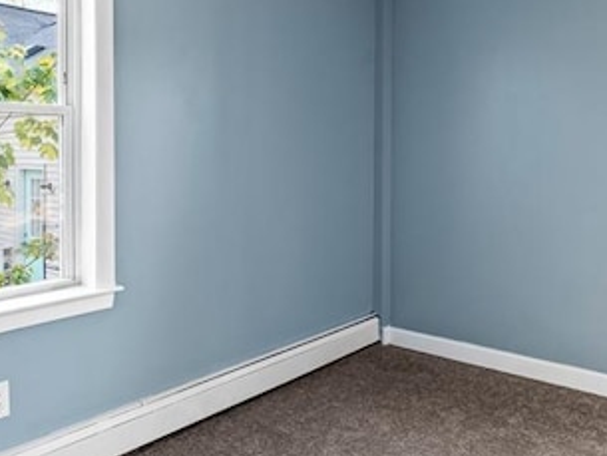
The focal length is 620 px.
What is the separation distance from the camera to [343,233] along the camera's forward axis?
156 inches

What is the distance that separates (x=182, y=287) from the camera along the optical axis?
305 cm

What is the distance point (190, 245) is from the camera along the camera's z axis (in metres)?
3.07

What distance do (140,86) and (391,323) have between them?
2350 millimetres

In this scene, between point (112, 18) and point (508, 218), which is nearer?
point (112, 18)

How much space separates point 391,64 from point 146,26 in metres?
1.83

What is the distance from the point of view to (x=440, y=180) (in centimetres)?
389

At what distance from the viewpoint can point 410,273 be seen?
411cm

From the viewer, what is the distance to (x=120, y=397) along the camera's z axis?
2.84 meters

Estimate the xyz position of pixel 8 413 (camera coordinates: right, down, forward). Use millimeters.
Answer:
(-1078, 671, 2492)

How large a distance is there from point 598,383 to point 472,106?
5.61 feet

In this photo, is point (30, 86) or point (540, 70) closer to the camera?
point (30, 86)

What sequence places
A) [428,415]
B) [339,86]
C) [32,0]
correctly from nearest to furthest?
[32,0]
[428,415]
[339,86]

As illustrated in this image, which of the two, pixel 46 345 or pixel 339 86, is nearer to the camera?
pixel 46 345

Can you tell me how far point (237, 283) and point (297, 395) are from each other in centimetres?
68

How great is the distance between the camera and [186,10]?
2892 mm

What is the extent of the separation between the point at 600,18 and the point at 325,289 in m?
2.21

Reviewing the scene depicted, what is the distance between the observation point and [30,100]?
256cm

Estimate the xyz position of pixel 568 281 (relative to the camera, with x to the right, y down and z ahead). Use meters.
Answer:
(1.48, 0.30, 3.39)

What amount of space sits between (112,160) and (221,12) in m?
0.94

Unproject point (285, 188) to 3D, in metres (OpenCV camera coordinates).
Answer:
(-0.09, -0.23, 3.54)

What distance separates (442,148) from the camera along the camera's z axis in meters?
3.85

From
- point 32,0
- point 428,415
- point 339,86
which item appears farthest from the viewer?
point 339,86
